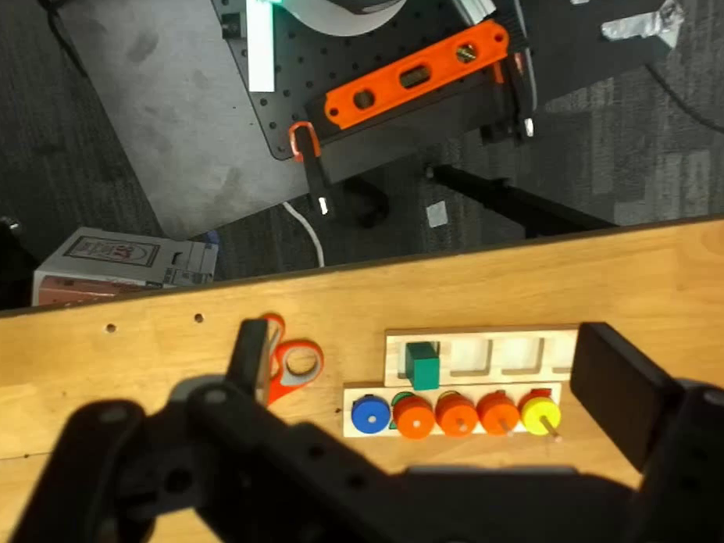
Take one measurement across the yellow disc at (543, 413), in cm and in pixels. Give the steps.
Physical size ~ 3.6 cm
Opposite edges: (525, 427), (555, 404)
Apparent size = sqrt((555 - 525)**2 + (427 - 404)**2) = 38 px
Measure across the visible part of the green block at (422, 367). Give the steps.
Physical size ~ 4.4 cm
Opposite edges: (422, 342), (422, 390)
Apparent size = 390 - 342 = 48 px
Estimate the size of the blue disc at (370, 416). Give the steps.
Physical size ~ 3.9 cm
Opposite edges: (370, 395), (370, 434)
Apparent size = 434 - 395 = 39 px
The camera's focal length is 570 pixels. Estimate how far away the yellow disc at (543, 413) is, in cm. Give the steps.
Depth = focal length * physical size / apparent size = 570 * 3.6 / 38 = 54.0 cm
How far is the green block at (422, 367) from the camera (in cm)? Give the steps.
Depth = focal length * physical size / apparent size = 570 * 4.4 / 48 = 52.2 cm
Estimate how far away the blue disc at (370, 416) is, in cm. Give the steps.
Depth = focal length * physical size / apparent size = 570 * 3.9 / 39 = 57.0 cm
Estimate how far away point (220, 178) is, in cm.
63.5
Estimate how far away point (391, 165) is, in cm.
133.1
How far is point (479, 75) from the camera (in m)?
0.61
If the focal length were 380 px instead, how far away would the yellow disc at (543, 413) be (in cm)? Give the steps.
Depth = focal length * physical size / apparent size = 380 * 3.6 / 38 = 36.0 cm
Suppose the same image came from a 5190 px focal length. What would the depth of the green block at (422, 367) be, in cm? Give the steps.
Depth = focal length * physical size / apparent size = 5190 * 4.4 / 48 = 475.8 cm
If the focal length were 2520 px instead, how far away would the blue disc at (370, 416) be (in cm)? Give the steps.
Depth = focal length * physical size / apparent size = 2520 * 3.9 / 39 = 252.0 cm
